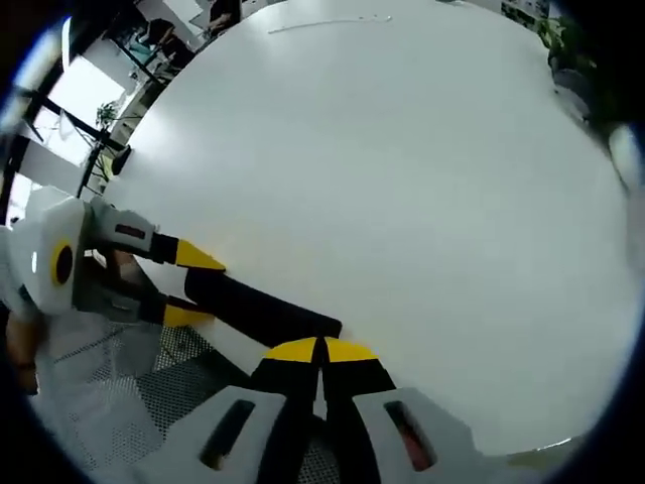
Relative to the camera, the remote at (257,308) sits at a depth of 15cm.
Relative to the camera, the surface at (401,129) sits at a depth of 16cm.
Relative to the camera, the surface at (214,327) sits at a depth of 17cm.
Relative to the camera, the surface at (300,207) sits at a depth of 17cm.
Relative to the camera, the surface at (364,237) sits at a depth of 15cm.
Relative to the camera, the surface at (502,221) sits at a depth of 12cm.
